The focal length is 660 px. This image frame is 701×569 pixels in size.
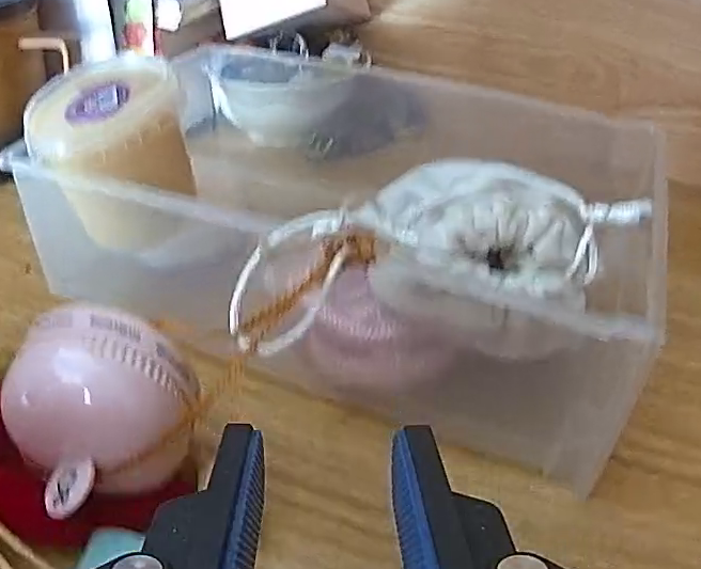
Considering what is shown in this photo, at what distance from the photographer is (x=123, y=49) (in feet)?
1.24

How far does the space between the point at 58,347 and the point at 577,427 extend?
161 mm

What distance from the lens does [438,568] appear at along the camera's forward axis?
0.262ft

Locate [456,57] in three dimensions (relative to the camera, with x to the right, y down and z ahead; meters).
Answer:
(0.072, -0.152, 0.422)

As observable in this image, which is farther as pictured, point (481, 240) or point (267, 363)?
point (267, 363)

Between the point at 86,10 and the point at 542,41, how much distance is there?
0.947 ft

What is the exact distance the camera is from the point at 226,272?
0.748 feet

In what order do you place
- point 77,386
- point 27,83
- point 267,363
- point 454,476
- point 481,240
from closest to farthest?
point 77,386 < point 481,240 < point 454,476 < point 267,363 < point 27,83

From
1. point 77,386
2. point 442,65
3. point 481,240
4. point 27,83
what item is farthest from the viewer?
point 442,65

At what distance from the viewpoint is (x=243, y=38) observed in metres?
0.39

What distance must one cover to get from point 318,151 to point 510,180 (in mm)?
200

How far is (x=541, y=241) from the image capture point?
0.618ft

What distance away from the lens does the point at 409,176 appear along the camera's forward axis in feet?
0.76

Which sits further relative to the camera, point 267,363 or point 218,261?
point 267,363

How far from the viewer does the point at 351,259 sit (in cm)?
18.7

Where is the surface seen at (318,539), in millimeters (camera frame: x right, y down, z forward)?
(-10, 81, 200)

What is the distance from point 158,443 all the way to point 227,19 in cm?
29.4

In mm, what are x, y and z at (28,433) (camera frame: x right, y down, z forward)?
(-96, 45, 179)

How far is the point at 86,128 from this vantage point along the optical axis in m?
0.23

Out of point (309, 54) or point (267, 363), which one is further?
point (309, 54)

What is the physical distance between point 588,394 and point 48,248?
0.739 feet

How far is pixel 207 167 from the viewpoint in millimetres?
392

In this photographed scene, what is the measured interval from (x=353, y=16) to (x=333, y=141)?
0.10m
